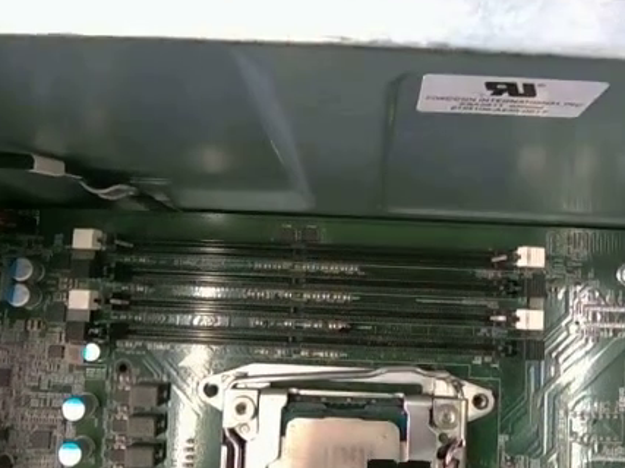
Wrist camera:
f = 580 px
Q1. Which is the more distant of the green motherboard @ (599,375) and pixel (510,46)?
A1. green motherboard @ (599,375)

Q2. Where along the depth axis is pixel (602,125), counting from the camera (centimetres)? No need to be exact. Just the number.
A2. 11

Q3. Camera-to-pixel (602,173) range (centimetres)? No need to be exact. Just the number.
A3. 14

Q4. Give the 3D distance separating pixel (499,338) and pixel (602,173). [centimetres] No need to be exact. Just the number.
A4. 8

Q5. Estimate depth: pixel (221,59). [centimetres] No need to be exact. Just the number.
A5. 10

